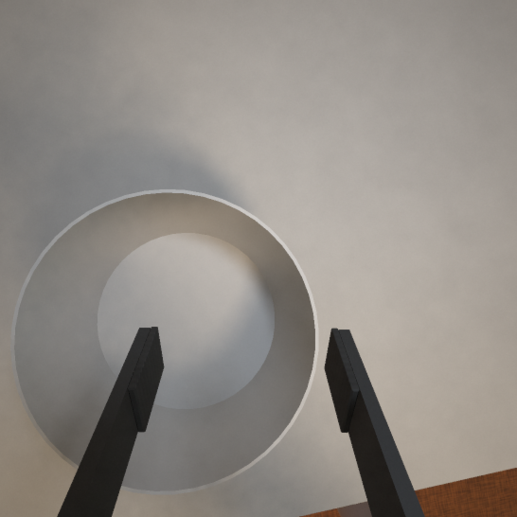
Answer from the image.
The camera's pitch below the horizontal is 84°.
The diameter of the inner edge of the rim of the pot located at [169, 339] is 22.0 centimeters.
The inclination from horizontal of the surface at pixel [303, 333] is 83°.
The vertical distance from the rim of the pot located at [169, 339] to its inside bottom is 10.8 centimeters.
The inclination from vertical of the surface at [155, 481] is 4°.
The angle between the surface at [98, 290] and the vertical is 12°.
